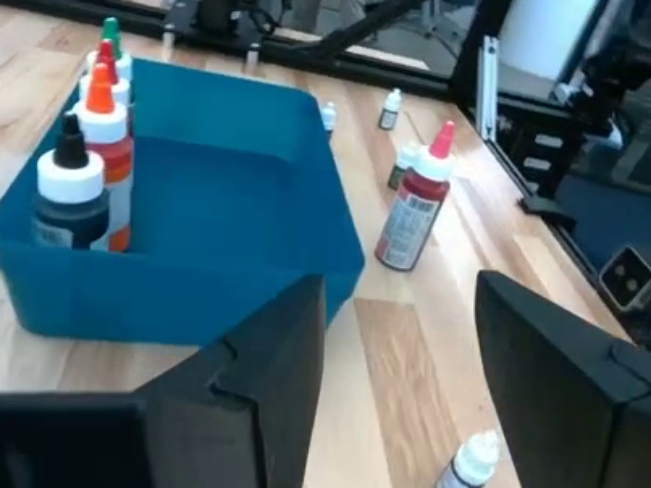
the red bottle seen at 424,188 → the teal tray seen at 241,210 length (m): 0.149
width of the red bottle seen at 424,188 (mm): 34
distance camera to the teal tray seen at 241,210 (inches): 16.6
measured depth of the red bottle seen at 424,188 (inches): 14.7
